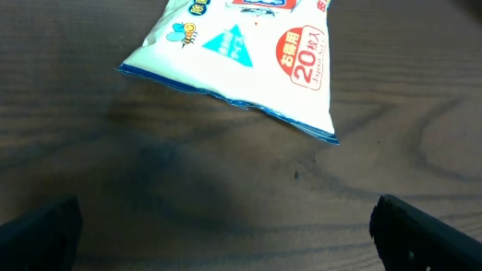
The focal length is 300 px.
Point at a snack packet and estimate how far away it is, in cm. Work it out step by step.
Location: (235, 46)
Edge pixels: (148, 36), (328, 41)
Size in pixels = sqrt((328 - 148)^2 + (41 - 36)^2) = 180 px
Physical size ≈ 11.4 cm
Depth = focal length * physical size / size in pixels = 300 * 11.4 / 180 = 19.0 cm
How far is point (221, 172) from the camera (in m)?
0.179
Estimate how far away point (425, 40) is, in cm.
29.3
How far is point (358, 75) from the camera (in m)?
0.246
